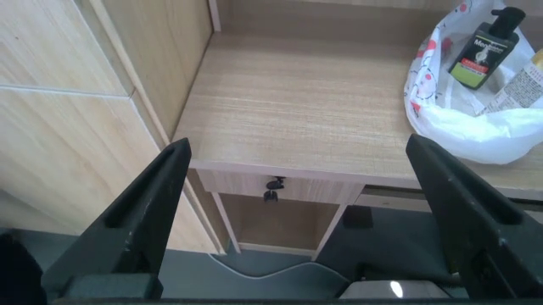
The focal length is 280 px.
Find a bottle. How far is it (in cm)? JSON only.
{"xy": [493, 41], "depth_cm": 44.4}
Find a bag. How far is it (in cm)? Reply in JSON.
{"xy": [490, 138], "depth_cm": 37.7}
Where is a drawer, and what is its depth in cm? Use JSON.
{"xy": [225, 182], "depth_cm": 50.4}
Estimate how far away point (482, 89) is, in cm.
50.8
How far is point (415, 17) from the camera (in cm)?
65.2
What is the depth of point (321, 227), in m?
0.820
